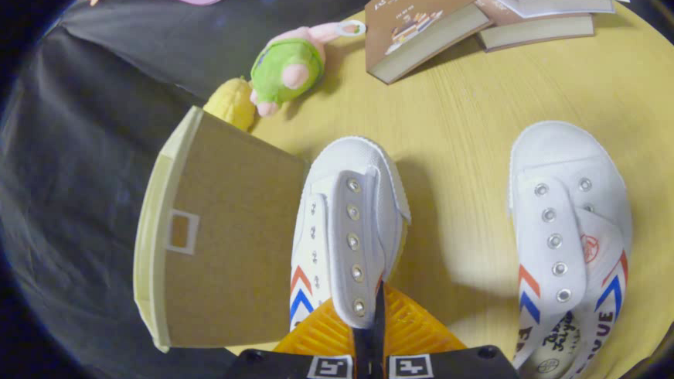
**Question:** Can you tell me which is farther away, the pale yellow wooden table at (x=534, y=97) or the spot at pixel (x=348, y=82)?
**Answer:** spot at pixel (x=348, y=82)

**Question:** Can you tell me which is farther away, the spot at pixel (x=446, y=85) or the spot at pixel (x=581, y=119)?
**Answer:** spot at pixel (x=446, y=85)

**Question:** Can you tell me which is farther away, the spot at pixel (x=417, y=32) or the spot at pixel (x=376, y=305)?
**Answer:** spot at pixel (x=417, y=32)

**Question:** Can you tell me which is farther away, the spot at pixel (x=315, y=20) or the spot at pixel (x=273, y=263)?
**Answer:** spot at pixel (x=315, y=20)

**Question:** How much distance lies between the spot at pixel (x=348, y=82) and the pale yellow wooden table at (x=534, y=97), point to point? (Unit: cm) Round it. Just the number.
**Answer:** 27

